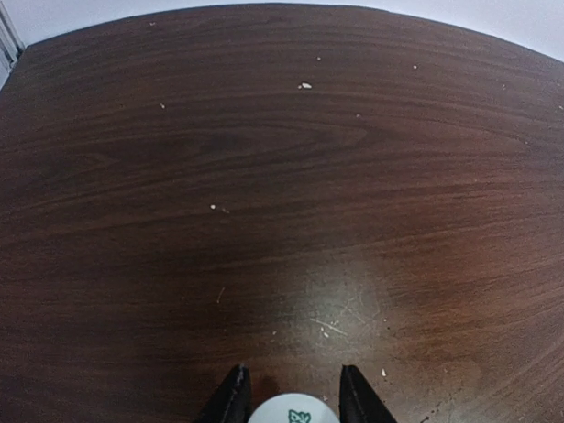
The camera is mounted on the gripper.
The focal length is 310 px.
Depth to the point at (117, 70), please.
263 mm

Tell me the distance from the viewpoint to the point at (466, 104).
278 mm

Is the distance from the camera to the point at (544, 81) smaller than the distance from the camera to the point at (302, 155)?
nope

